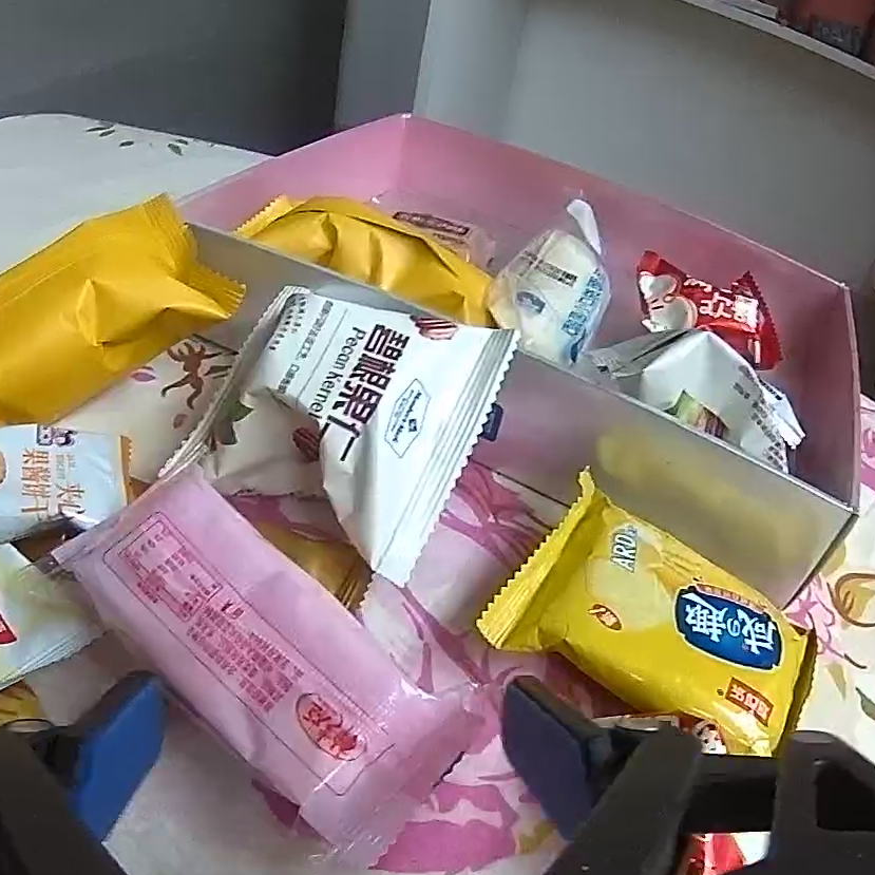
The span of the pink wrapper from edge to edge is 3.7 cm.
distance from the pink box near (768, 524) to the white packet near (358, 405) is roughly 12.4 cm
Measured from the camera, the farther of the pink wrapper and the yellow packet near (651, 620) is the yellow packet.
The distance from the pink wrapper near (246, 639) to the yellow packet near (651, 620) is 10.1 cm.
